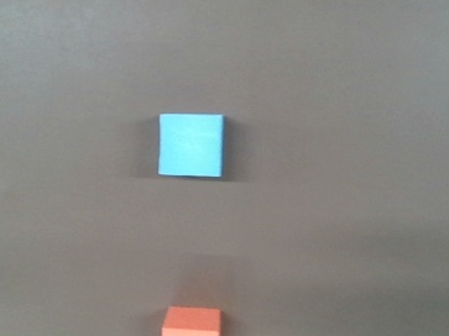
The true width of the blue block at [192, 137] is six centimetres.
In this image, the depth of the blue block at [192, 137] is roughly forty-seven centimetres.
